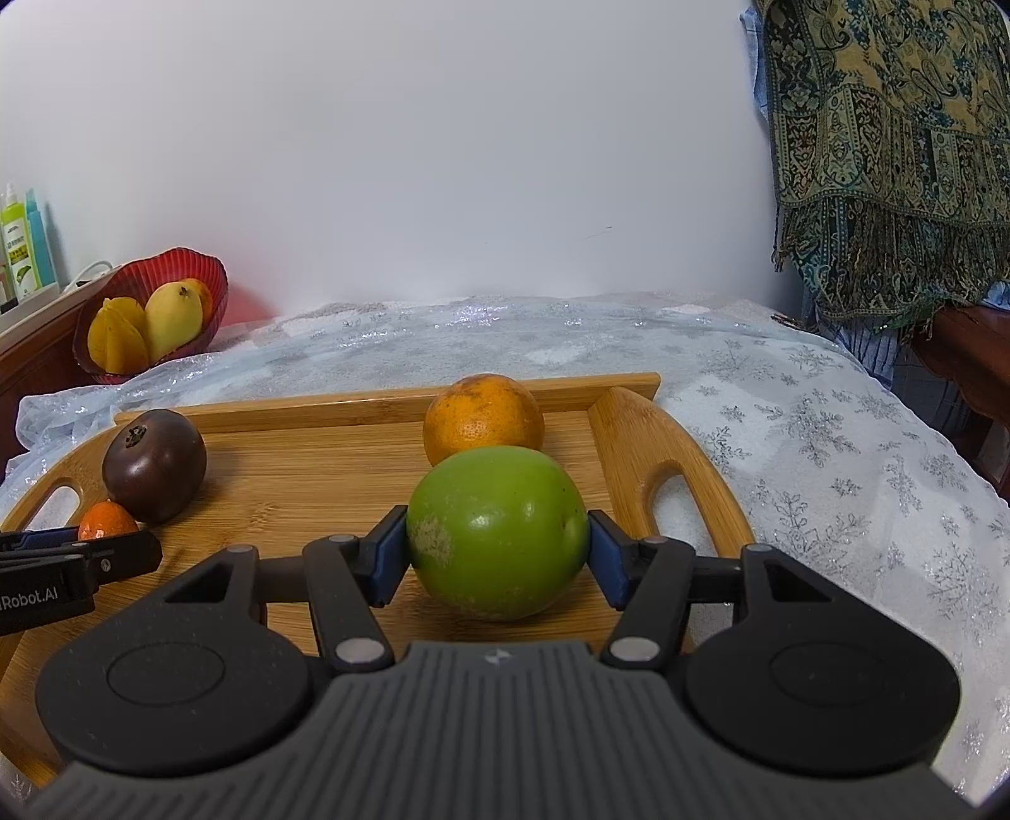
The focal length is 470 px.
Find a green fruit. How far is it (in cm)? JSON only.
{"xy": [496, 522], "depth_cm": 11.0}
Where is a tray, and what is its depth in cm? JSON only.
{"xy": [296, 471], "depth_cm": 23.2}
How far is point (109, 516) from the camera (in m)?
0.160
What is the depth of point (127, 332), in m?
0.365
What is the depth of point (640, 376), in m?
0.257
